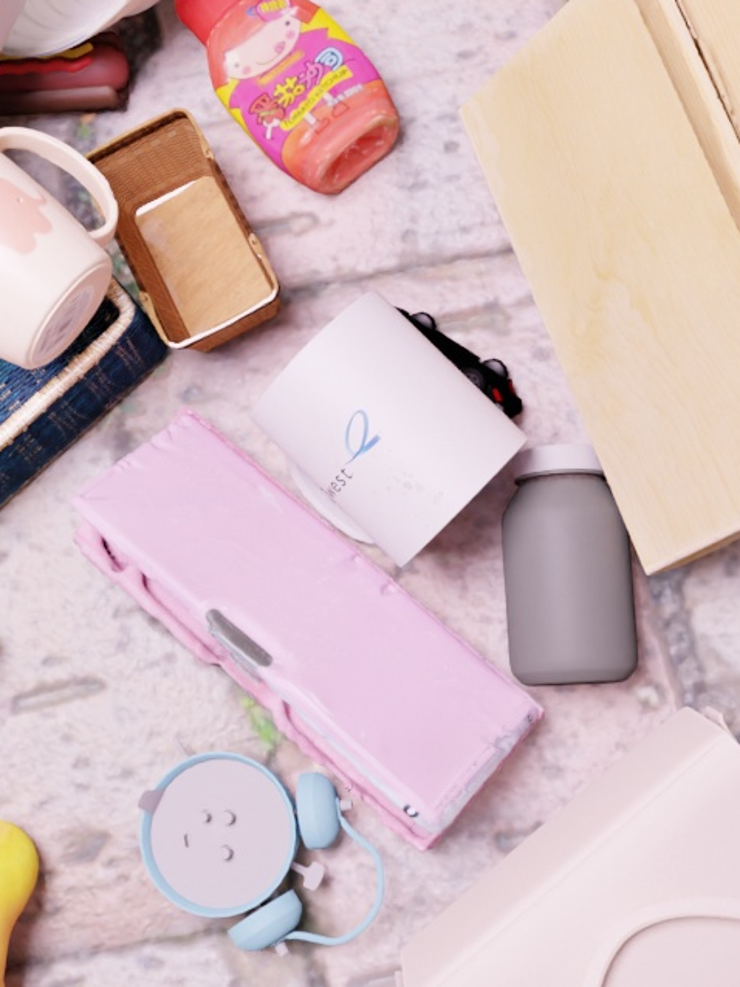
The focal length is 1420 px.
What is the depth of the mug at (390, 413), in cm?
66.2
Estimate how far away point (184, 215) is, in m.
0.684
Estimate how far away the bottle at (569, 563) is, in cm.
66.3
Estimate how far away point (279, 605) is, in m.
0.624
